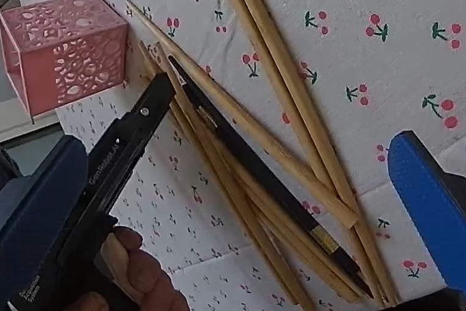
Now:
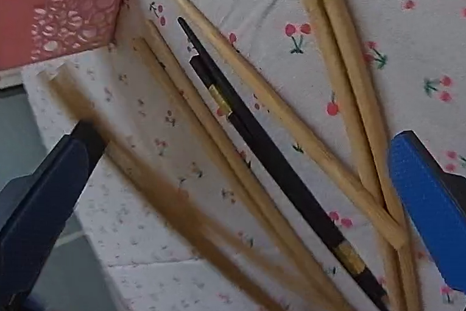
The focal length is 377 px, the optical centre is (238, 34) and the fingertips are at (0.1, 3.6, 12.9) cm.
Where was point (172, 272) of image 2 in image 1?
[202, 272]
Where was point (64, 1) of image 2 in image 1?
[78, 53]
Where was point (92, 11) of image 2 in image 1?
[103, 57]
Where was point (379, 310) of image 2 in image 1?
[357, 284]
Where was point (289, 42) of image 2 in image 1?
[247, 68]
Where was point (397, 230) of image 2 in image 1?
[348, 213]
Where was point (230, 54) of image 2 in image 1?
[208, 82]
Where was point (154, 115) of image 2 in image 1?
[165, 136]
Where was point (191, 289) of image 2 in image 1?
[219, 286]
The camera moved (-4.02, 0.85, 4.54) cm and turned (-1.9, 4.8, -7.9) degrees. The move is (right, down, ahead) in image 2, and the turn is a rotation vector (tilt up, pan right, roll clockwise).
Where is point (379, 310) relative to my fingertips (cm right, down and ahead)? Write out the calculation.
Match in image 1: (357, 284)
Lens distortion: too large to triangulate
Depth by eye ≈ 15.8 cm
Right of the camera ≈ 7.9 cm
Down from the camera ≈ 15.5 cm
Offset = (right, down, depth) − fingertips = (7.9, 15.5, 15.8) − (0.1, 3.6, 12.9) = (7.8, 11.9, 2.9) cm
Is that point where the fingertips would close? no
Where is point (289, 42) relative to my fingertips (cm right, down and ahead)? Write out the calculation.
Match in image 1: (247, 68)
Lens distortion: small
With the camera's turn undone = (247, 68) rotated by (1.9, -4.8, 7.9) degrees = (212, 54)
Parallax in x = 212 − 289 = -77 px
Pixels from centre = 212 − 238 = -26 px
Depth = (focal length × move right − pixels from centre × move ahead) ÷ parallax = (377 × (-4.02) − (-26) × 4.54) ÷ (-77) = (-1515.54 − (-118.04)) ÷ (-77) = -1397.5 ÷ (-77) = 18.1 cm
Right of the camera = (x − centre x) × depth ÷ focal length = (289 − 238) × 18.1 ÷ 377 = 2.4 cm
Down from the camera = (y − centre y) × depth ÷ focal length = (42 − 34) × 18.1 ÷ 377 = 0.4 cm
Offset = (right, down, depth) − fingertips = (2.4, 0.4, 18.1) − (0.1, 3.6, 12.9) = (2.3, -3.2, 5.2) cm
Is that point where the fingertips would close? no
